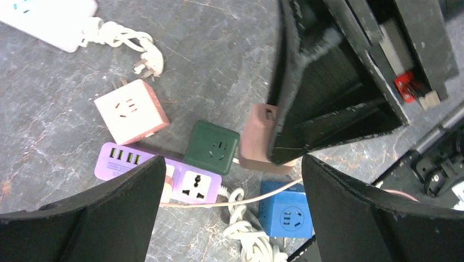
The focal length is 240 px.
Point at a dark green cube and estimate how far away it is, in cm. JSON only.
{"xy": [213, 143], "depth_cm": 28.4}
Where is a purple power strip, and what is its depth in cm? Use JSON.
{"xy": [120, 158], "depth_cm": 29.9}
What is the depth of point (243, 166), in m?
0.17
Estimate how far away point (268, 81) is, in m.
0.35
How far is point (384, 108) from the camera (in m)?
0.11
